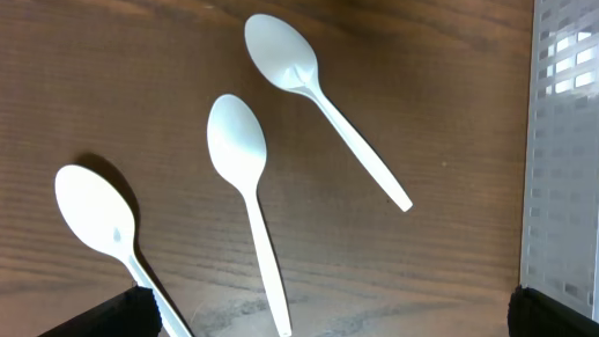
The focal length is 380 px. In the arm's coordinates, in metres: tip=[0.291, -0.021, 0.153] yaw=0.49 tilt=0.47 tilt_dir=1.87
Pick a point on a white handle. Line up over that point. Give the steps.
White handle: at (265, 254)
Going straight down, the gripper lands at: (303, 226)
Gap right in the image ≈ -0.026 m
Gap up in the image ≈ -0.019 m
Image right, in the arm's axes = (cos(yaw), sin(yaw)) = (cos(0.49), sin(0.49)) = (0.882, 0.471)
Image up, in the arm's axes = (-sin(yaw), cos(yaw)) = (-0.471, 0.882)
Move = gap right × image right + gap up × image up = -0.026 × (0.882, 0.471) + (-0.019) × (-0.471, 0.882) = (-0.014, -0.029) m
New position = tip + move = (0.291, -0.021) + (-0.014, -0.029) = (0.277, -0.050) m
Distance to move = √((-0.014)² + (-0.029)²) = 0.032 m
Lined up before moving (within 0.02 m)? 0.032 ≥ 0.02, so no
